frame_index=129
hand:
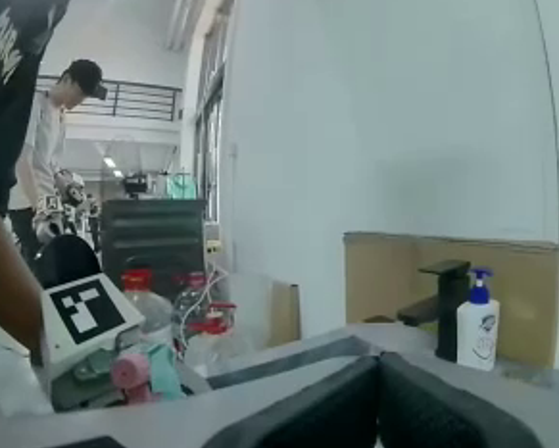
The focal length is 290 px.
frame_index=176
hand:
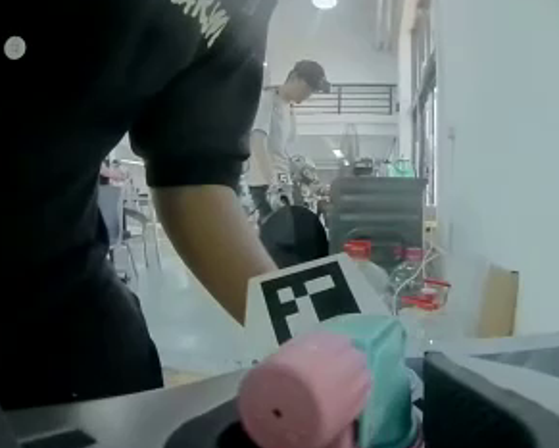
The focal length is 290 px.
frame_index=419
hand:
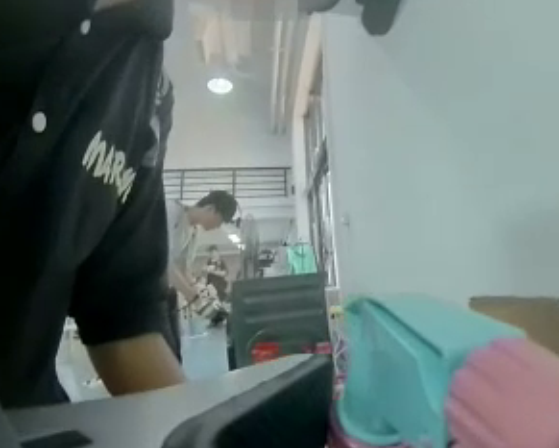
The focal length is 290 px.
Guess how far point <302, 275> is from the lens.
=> 5.0 feet
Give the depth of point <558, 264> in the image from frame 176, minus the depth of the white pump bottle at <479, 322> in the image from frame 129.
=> 0.7 feet
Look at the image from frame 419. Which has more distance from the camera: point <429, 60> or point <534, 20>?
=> Point <429, 60>
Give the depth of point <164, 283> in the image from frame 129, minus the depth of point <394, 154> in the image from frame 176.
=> -12.1 feet
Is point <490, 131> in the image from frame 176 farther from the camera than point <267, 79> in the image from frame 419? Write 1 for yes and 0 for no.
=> 0
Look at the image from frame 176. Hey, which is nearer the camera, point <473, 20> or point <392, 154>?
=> Point <473, 20>
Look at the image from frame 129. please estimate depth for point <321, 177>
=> 3.4 feet
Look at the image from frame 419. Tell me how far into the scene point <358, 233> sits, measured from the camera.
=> 6.2 feet
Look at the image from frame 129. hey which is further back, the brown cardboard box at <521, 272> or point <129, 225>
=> Point <129, 225>
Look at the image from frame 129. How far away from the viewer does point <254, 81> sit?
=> 5.7 feet
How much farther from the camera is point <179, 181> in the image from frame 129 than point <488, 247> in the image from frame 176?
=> 13.1 feet
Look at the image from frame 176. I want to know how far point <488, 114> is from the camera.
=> 3.4 feet
